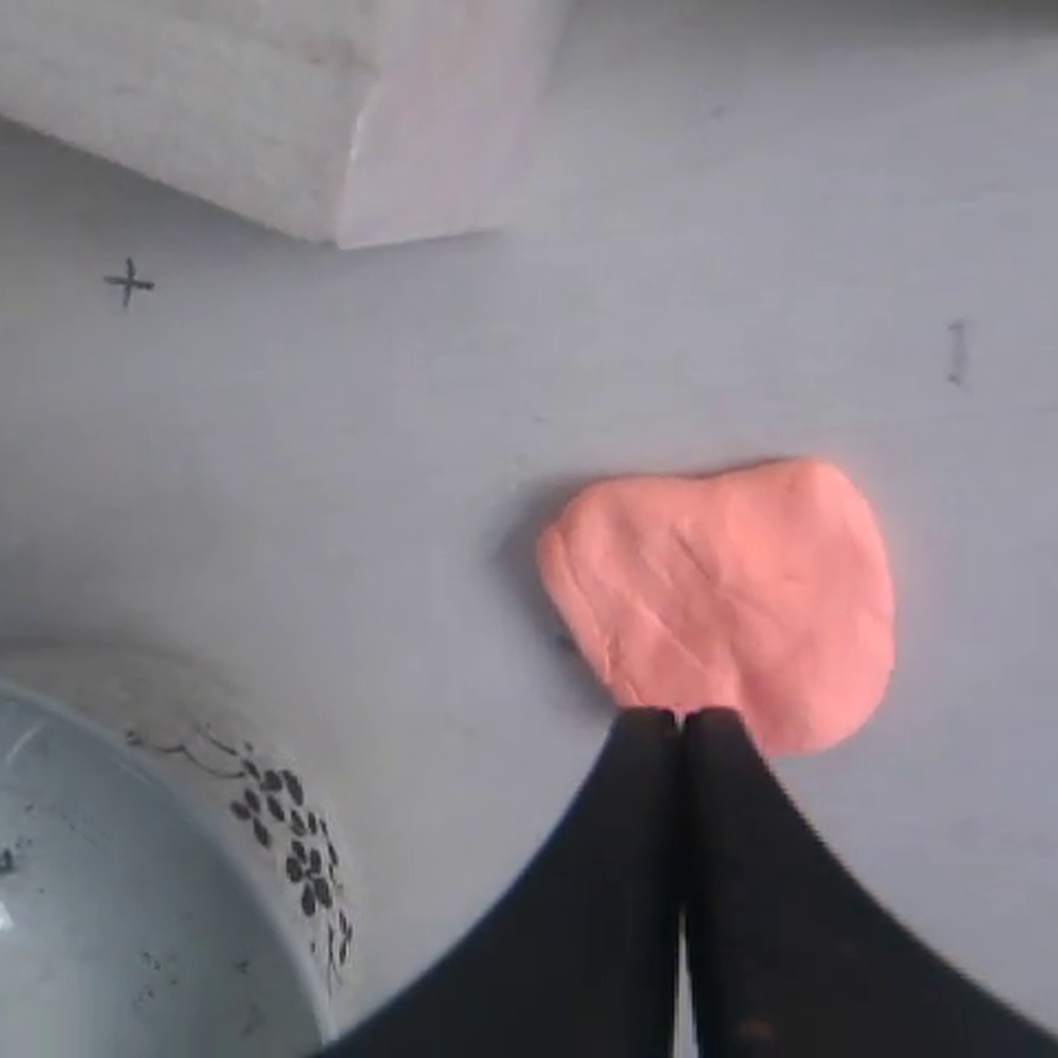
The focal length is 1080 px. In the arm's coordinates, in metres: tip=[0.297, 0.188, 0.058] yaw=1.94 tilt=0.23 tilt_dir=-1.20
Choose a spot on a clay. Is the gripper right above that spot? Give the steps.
Clay: pixel (724, 591)
Spot straight below the gripper: (770, 541)
Offset right in the image: about -0.007 m
Offset up in the image: about -0.010 m
Image right, in the arm's axes = (cos(yaw), sin(yaw)) = (cos(1.94), sin(1.94)) = (-0.361, 0.933)
Image up, in the arm's axes = (-sin(yaw), cos(yaw)) = (-0.933, -0.361)
Move = offset right * image right + offset up * image up = -0.007 * (-0.361, 0.933) + (-0.010) * (-0.933, -0.361) = (0.012, -0.003) m
Goal = tip + move = (0.297, 0.188) + (0.012, -0.003) = (0.309, 0.185) m
Distance to move = sqrt(0.012^2 + (-0.003)^2) = 0.012 m
Lined up (within 0.02 m)? 0.012 < 0.02, so yes
